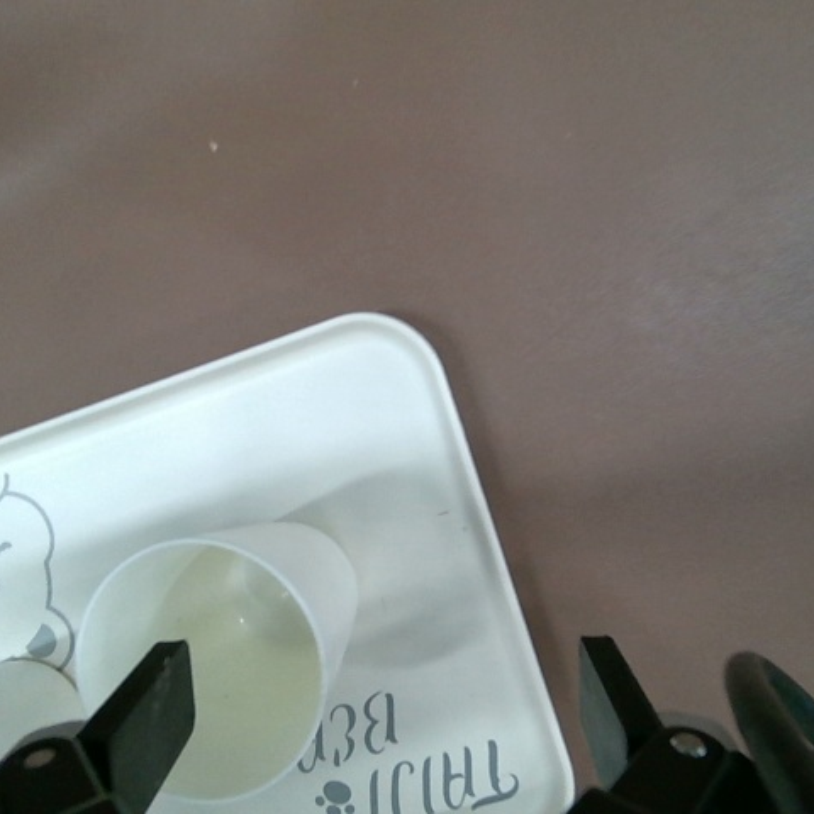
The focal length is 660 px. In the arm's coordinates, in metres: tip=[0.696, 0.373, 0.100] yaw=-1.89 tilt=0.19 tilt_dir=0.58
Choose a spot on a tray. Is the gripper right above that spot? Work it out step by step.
Tray: at (328, 428)
Going straight down, the gripper lands at: (436, 561)
Error right in the picture: about -0.044 m
Error up in the picture: about 0.053 m
Picture right, in the arm's axes = (cos(yaw), sin(yaw)) = (cos(-1.89), sin(-1.89)) = (-0.314, -0.949)
Picture up, in the arm's axes = (-sin(yaw), cos(yaw)) = (0.949, -0.314)
Move = error right * picture right + error up * picture up = -0.044 * (-0.314, -0.949) + 0.053 * (0.949, -0.314) = (0.064, 0.025) m
Target = tip + move = (0.696, 0.373) + (0.064, 0.025) = (0.760, 0.398) m
Length of the move = sqrt(0.064^2 + 0.025^2) = 0.069 m
Lined up (within 0.02 m)? 0.069 >= 0.02, so no
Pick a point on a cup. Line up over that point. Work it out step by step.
Cup: at (260, 597)
Going straight down, the gripper lands at: (436, 561)
Error right in the picture: about -0.073 m
Error up in the picture: about -0.016 m
Picture right, in the arm's axes = (cos(yaw), sin(yaw)) = (cos(-1.89), sin(-1.89)) = (-0.314, -0.949)
Picture up, in the arm's axes = (-sin(yaw), cos(yaw)) = (0.949, -0.314)
Move = error right * picture right + error up * picture up = -0.073 * (-0.314, -0.949) + (-0.016) * (0.949, -0.314) = (0.008, 0.074) m
Target = tip + move = (0.696, 0.373) + (0.008, 0.074) = (0.704, 0.447) m
Length of the move = sqrt(0.008^2 + 0.074^2) = 0.074 m
Already lined up (within 0.02 m)? 0.074 >= 0.02, so no
